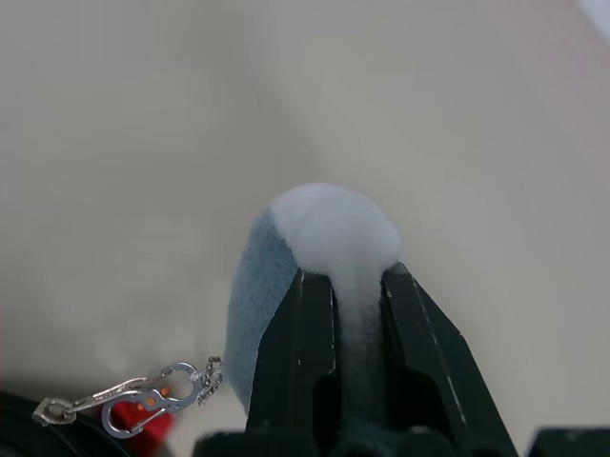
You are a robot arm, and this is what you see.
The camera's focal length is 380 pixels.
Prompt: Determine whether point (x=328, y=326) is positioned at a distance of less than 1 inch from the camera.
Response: no

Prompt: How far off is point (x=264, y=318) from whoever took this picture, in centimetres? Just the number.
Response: 9.8

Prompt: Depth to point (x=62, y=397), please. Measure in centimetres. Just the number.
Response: 13.7

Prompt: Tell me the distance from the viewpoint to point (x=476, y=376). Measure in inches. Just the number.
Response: 2.4

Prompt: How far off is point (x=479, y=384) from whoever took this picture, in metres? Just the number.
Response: 0.061

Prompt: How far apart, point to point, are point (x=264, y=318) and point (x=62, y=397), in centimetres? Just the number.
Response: 9.6

